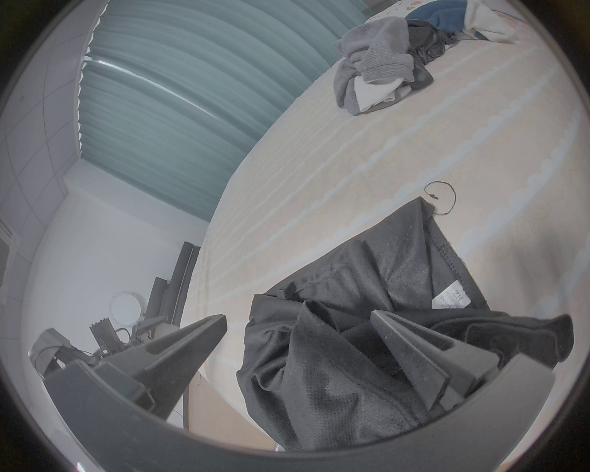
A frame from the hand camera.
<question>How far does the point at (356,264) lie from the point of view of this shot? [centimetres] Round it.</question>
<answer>13 cm</answer>
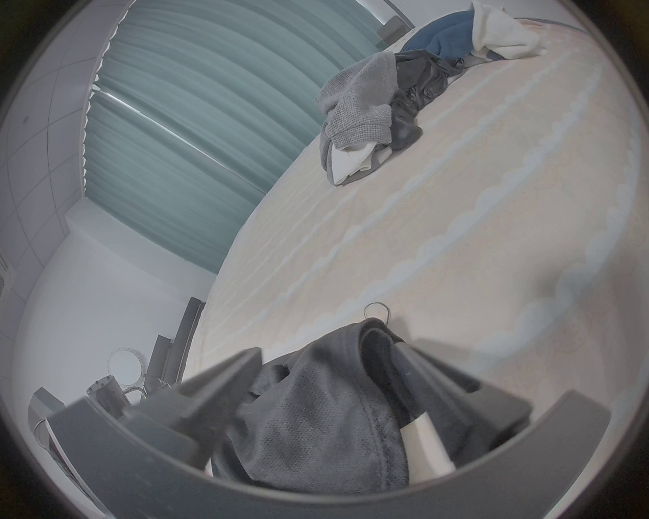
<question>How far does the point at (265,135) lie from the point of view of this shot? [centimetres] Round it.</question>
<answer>118 cm</answer>
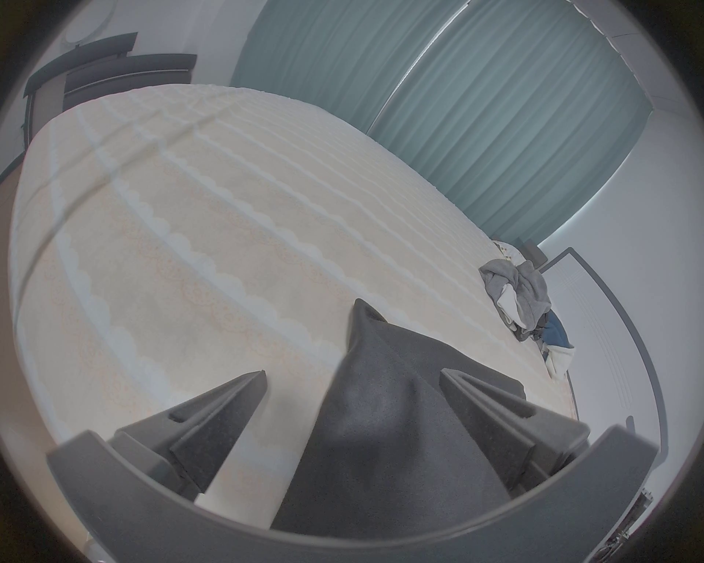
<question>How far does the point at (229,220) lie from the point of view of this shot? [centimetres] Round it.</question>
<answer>15 cm</answer>
